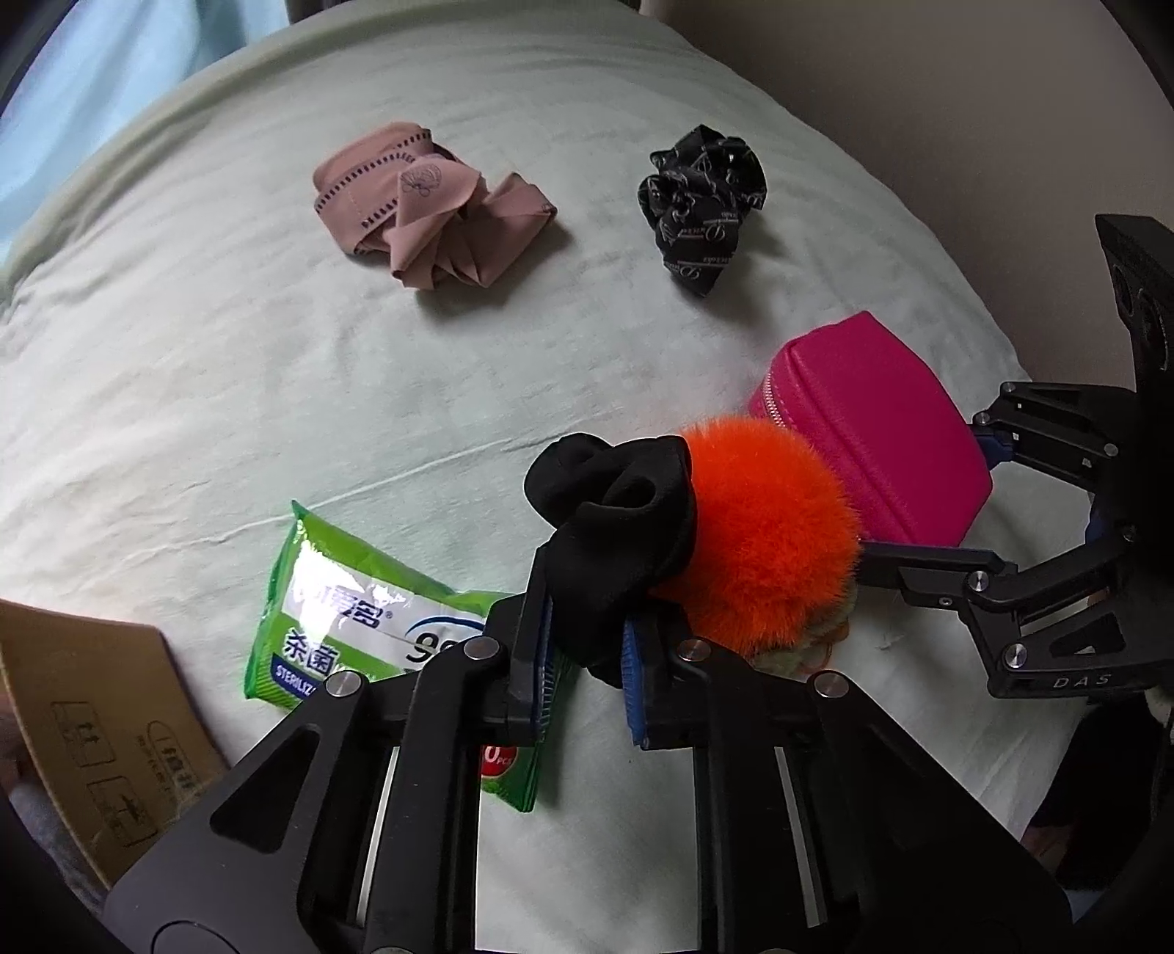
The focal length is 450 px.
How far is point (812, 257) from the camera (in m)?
0.21
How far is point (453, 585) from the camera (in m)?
0.13
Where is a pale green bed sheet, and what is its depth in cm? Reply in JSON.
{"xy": [221, 368], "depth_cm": 14.5}
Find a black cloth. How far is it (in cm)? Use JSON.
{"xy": [624, 514], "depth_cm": 8.6}
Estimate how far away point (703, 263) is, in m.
0.17
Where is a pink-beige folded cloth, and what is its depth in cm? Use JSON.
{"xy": [426, 206], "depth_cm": 14.7}
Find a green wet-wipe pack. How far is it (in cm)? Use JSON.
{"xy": [353, 610], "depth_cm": 11.0}
